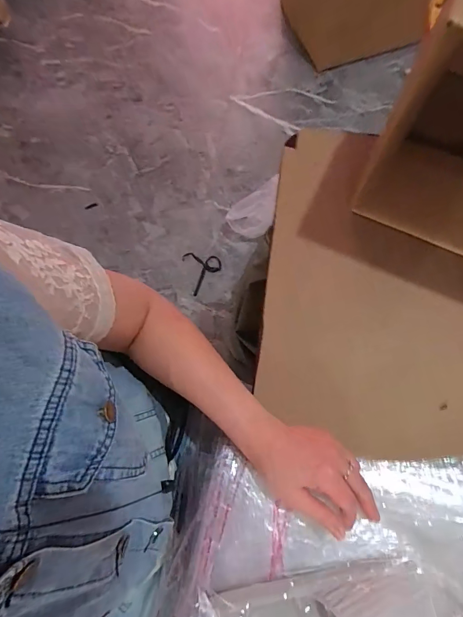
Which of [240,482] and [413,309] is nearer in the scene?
[240,482]

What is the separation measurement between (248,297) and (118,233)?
0.65 m

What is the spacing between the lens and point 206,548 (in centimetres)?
37.6

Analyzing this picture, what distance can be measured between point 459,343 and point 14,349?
0.47m

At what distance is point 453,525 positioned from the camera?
1.126ft

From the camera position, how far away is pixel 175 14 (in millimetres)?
1618

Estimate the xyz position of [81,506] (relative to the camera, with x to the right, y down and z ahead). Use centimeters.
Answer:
(-10.0, 13.5, 23.9)

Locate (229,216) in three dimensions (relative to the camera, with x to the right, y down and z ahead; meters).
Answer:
(0.001, -0.300, 1.200)

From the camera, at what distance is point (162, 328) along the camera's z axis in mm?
414

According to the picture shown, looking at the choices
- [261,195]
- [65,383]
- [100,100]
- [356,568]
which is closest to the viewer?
[65,383]

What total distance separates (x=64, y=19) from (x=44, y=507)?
2.10 m

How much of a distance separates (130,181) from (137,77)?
0.46 meters

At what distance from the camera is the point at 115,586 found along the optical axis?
27.2 cm

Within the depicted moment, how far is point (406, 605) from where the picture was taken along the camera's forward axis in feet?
0.95

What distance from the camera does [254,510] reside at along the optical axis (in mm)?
381

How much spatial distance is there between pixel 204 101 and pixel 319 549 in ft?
5.12

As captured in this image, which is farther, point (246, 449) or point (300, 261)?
point (300, 261)

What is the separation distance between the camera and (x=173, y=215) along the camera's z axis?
1301 mm

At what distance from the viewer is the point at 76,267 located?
318 mm

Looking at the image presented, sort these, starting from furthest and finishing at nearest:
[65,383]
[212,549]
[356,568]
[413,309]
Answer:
1. [413,309]
2. [212,549]
3. [356,568]
4. [65,383]

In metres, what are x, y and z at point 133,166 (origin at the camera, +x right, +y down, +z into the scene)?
(-0.359, -0.528, 1.405)

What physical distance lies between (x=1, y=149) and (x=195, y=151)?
0.80m

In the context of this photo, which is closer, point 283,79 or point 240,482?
point 240,482
